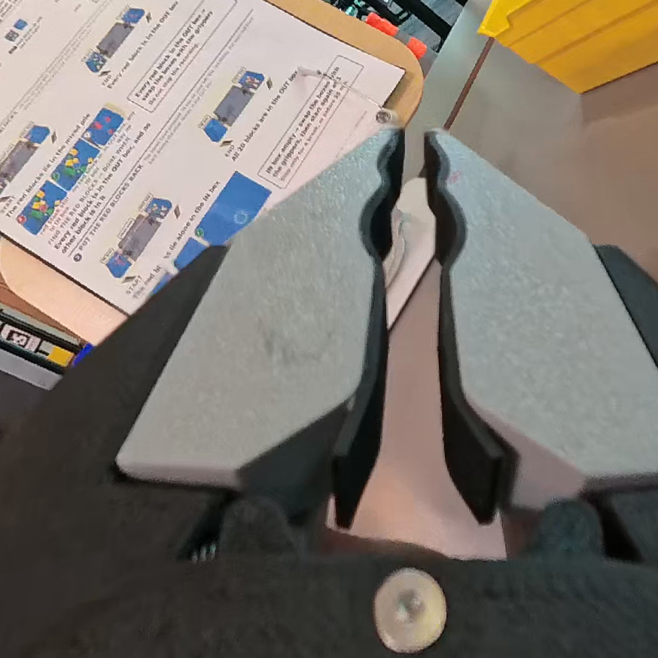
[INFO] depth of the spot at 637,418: 6.9 cm
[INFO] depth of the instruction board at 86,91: 53.0 cm
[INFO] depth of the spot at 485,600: 5.6 cm
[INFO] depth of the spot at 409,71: 48.2 cm
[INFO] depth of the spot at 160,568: 6.5 cm
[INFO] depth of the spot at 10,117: 54.5 cm
